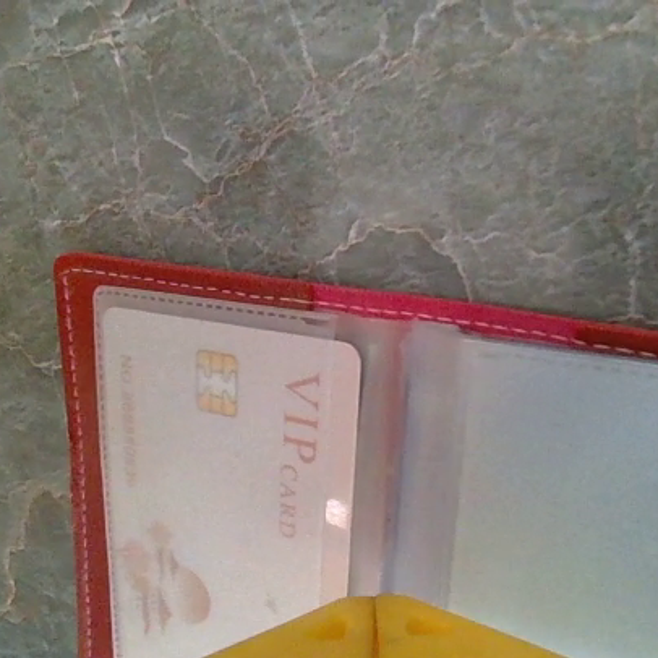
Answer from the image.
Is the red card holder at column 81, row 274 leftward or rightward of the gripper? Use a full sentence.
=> To center on the red card holder, the arm must translate left.
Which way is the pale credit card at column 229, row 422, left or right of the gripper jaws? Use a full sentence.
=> The pale credit card is positioned to the gripper's left.
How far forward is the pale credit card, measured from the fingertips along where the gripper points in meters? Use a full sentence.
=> Along where the gripper points, the separation between its tips and the pale credit card is 0.039 m.
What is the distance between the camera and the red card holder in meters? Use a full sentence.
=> Looking through the camera, the red card holder is about 0.130 m away.
